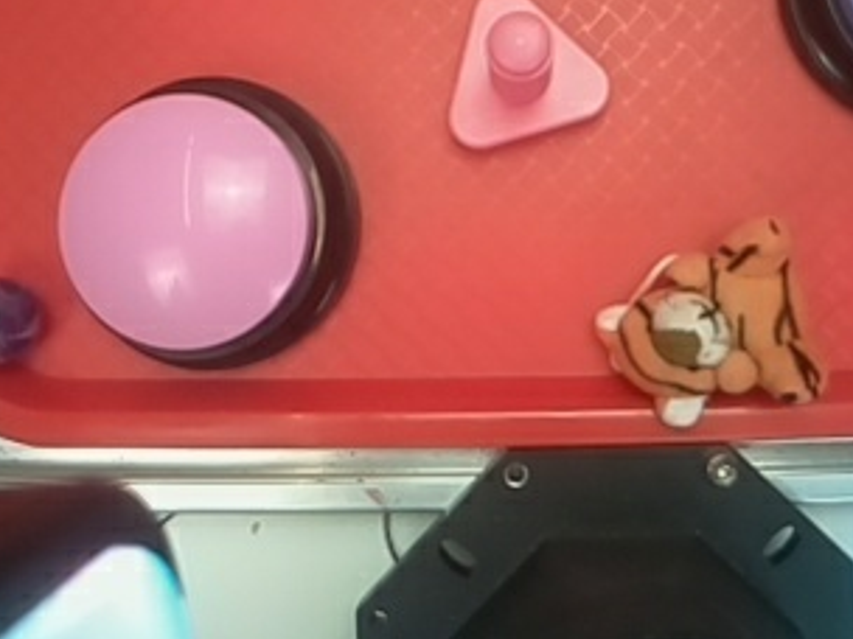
Tell me if the pink button seen at (186, 217) is wider than 20cm.
no
